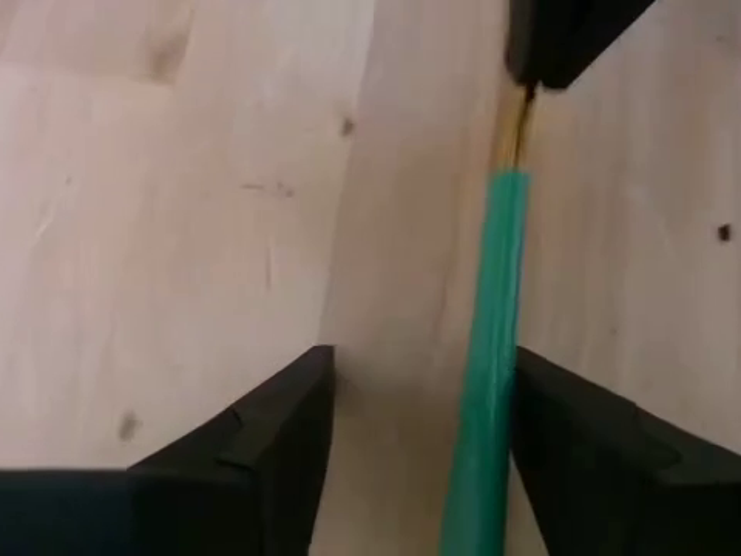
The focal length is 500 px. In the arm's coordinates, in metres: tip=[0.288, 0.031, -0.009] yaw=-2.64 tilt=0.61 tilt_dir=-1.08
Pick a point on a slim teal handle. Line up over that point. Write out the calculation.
Slim teal handle: pixel (485, 355)
Spot straight below the gripper: (422, 372)
Offset right in the picture ≈ 0.012 m
Offset up in the picture ≈ 0.003 m
Picture right, in the arm's axes = (cos(yaw), sin(yaw)) = (cos(-2.64), sin(-2.64)) = (-0.877, -0.481)
Picture up, in the arm's axes = (-sin(yaw), cos(yaw)) = (0.481, -0.877)
Move = offset right × picture right + offset up × picture up = 0.012 × (-0.877, -0.481) + 0.003 × (0.481, -0.877) = (-0.009, -0.008) m
Goal = tip + move = (0.288, 0.031) + (-0.009, -0.008) = (0.279, 0.023) m
Length of the move = √((-0.009)² + (-0.008)²) = 0.012 m
Lined up before moving (within 0.02 m)? 0.012 < 0.02, so yes
